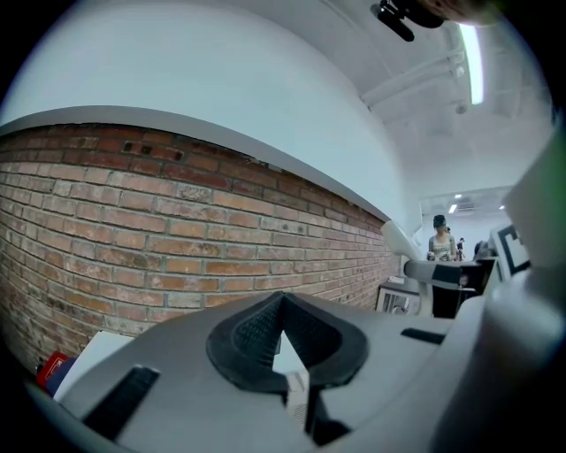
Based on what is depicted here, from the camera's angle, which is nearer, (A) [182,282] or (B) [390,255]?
(A) [182,282]

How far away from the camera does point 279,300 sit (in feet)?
0.325

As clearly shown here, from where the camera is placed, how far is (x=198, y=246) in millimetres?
384

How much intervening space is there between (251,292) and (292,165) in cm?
51.0

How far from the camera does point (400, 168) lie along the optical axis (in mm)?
1708

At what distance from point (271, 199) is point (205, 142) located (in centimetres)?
33.7

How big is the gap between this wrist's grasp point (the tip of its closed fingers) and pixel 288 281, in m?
0.493

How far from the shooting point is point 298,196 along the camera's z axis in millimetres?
619

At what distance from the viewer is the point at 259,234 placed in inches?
19.80

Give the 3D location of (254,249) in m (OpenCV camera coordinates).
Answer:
(-0.106, 0.088, 0.487)

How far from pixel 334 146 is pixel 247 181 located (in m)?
0.459

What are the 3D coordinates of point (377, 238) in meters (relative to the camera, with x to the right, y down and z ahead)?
(0.934, 0.119, 1.162)

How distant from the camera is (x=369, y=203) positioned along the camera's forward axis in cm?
78.3

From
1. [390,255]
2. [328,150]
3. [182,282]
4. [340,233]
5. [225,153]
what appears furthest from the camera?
[390,255]

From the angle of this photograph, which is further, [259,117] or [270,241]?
[270,241]

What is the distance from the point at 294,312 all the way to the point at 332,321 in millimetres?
35

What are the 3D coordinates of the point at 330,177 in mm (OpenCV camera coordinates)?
(205, -212, 539)

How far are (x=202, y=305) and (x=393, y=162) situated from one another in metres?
2.373

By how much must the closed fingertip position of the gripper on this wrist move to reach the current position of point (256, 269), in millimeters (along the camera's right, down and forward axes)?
(-109, 109, 376)

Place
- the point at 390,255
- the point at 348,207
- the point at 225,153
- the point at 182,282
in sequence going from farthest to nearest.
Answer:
the point at 390,255
the point at 348,207
the point at 225,153
the point at 182,282

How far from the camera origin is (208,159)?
0.406 metres

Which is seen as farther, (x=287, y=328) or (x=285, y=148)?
(x=285, y=148)

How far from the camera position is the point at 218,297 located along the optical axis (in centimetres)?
40.3

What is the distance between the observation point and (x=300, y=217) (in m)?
0.617

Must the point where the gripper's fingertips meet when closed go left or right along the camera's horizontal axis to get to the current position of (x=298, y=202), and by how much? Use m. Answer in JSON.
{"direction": "right", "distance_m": 0.065}

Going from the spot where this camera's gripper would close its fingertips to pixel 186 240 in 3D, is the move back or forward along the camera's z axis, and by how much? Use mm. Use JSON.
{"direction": "forward", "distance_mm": 254}

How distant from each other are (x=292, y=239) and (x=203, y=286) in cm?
39.0
